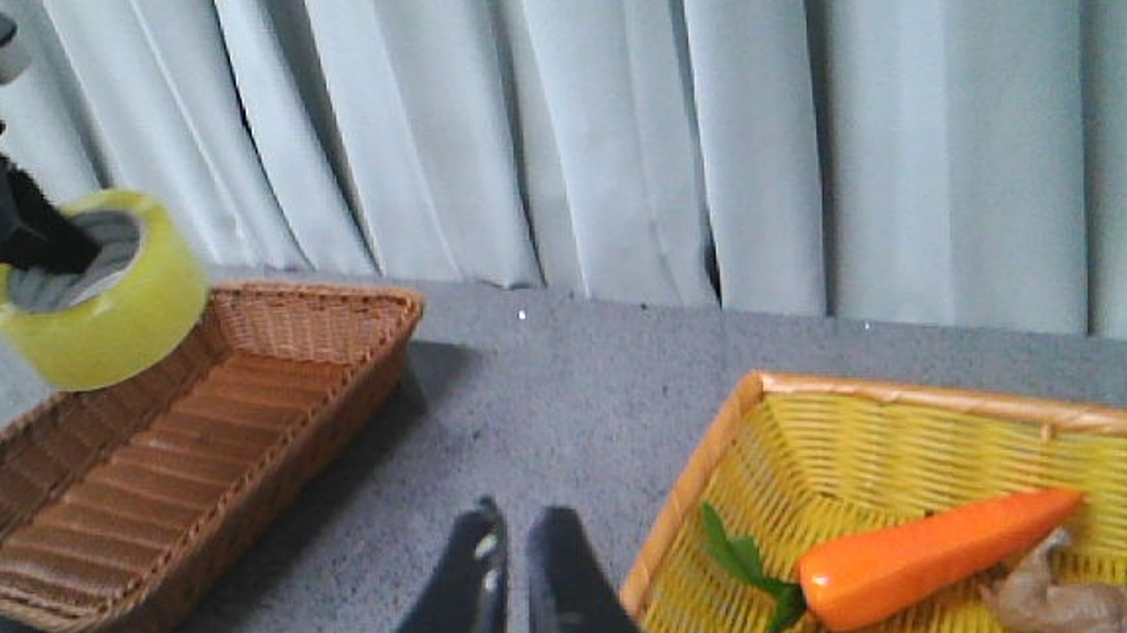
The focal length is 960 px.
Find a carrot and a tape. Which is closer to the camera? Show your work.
Carrot: at (862, 576), depth ≈ 44.3 cm
Tape: at (93, 327), depth ≈ 50.0 cm
Depths: 44.3 < 50.0
Closer: carrot
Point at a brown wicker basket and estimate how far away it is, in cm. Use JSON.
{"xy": [93, 521], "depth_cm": 65.7}
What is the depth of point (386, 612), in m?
0.546
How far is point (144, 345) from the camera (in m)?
0.526
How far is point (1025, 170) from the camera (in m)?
0.586
